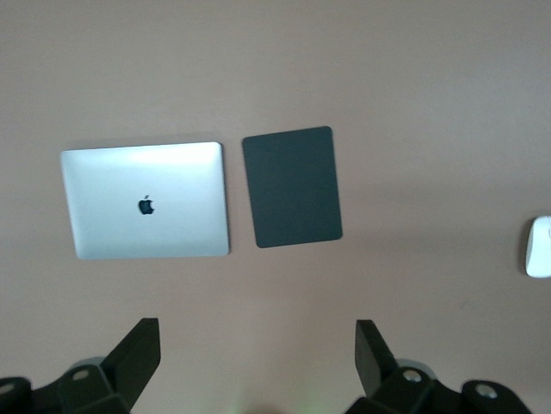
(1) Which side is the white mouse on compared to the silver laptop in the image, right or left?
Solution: right
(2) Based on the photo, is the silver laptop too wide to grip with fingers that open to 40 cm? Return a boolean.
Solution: False
